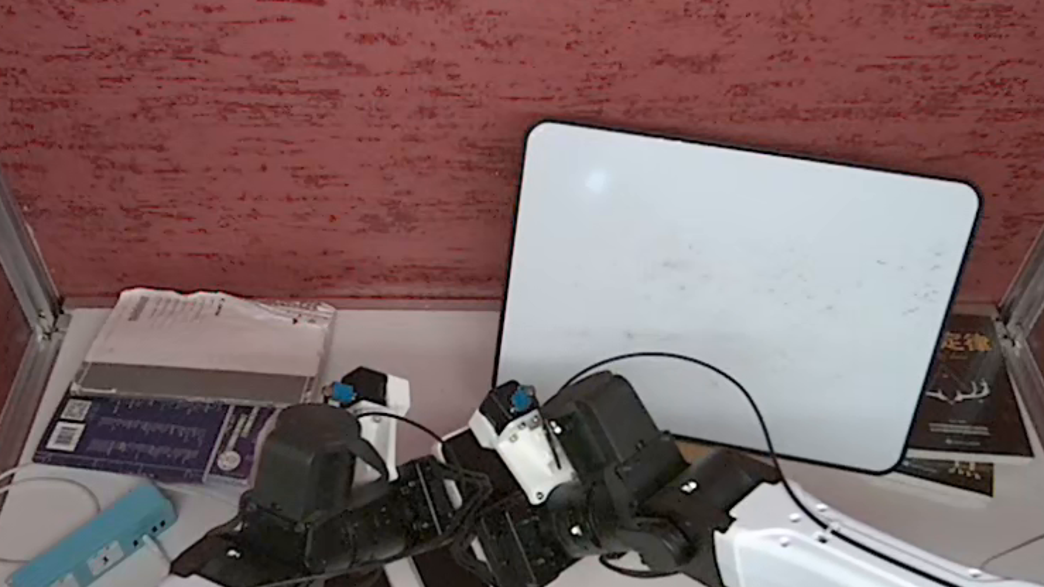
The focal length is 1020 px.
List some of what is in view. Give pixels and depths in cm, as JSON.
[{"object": "white board with black frame", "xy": [791, 307], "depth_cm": 97.0}, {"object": "black book", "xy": [968, 403], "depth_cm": 111.8}, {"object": "dark blue booklet", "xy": [143, 439], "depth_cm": 107.6}, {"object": "teal power strip", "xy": [41, 584], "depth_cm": 95.1}]
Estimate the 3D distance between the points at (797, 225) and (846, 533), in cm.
43.1
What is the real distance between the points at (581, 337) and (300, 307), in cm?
37.1
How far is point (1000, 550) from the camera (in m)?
1.022
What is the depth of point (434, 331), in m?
1.226
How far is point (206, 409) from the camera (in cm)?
109.4
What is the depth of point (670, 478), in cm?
68.9
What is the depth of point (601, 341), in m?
1.014
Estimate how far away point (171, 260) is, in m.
1.220
